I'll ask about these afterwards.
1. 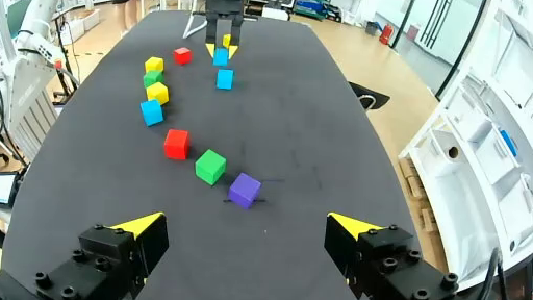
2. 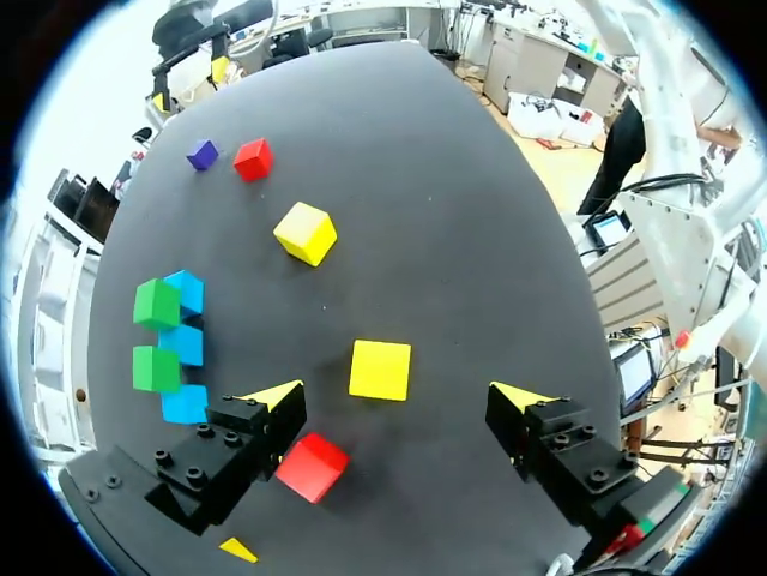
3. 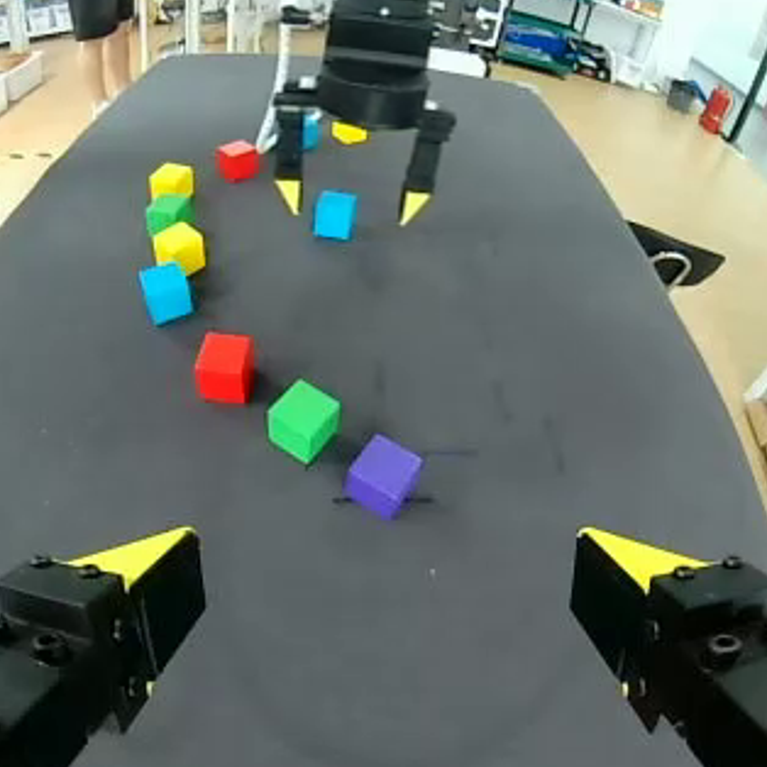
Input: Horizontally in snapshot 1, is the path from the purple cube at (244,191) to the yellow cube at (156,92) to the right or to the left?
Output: left
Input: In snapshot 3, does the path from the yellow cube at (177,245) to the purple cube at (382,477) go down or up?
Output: down
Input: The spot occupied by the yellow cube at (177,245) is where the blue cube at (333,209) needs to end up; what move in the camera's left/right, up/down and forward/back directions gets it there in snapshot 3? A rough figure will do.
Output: left 0.11 metres, down 0.04 metres, back 0.06 metres
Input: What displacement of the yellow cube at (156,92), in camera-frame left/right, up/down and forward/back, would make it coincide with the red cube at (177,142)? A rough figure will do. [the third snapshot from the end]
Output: right 0.07 metres, down 0.09 metres, back 0.07 metres
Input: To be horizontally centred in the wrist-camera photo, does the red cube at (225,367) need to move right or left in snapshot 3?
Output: right
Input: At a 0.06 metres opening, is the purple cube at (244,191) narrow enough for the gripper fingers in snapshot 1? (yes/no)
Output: yes
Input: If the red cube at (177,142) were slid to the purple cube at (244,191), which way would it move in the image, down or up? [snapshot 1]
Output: down
